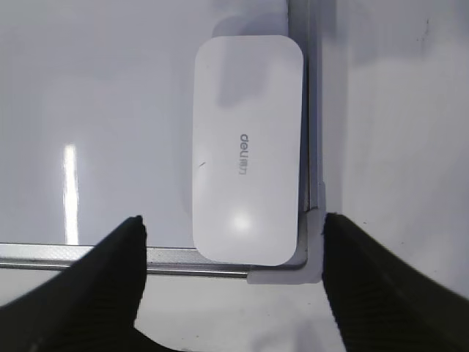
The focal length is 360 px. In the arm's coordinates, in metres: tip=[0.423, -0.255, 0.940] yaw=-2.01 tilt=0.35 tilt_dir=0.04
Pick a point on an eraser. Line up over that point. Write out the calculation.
Eraser: pixel (247, 151)
Where the gripper would land: (254, 190)
Gap right in the picture ≈ -0.005 m
Gap up in the picture ≈ 0.022 m
Picture right, in the arm's axes = (cos(yaw), sin(yaw)) = (cos(-2.01), sin(-2.01)) = (-0.425, -0.905)
Picture up, in the arm's axes = (-sin(yaw), cos(yaw)) = (0.905, -0.425)
Move = gap right × picture right + gap up × picture up = -0.005 × (-0.425, -0.905) + 0.022 × (0.905, -0.425) = (0.022, -0.005) m
Target = tip + move = (0.423, -0.255) + (0.022, -0.005) = (0.445, -0.260) m
Length of the move = √(0.022² + (-0.005)²) = 0.023 m
Lined up before moving (within 0.02 m)? 0.023 ≥ 0.02, so no
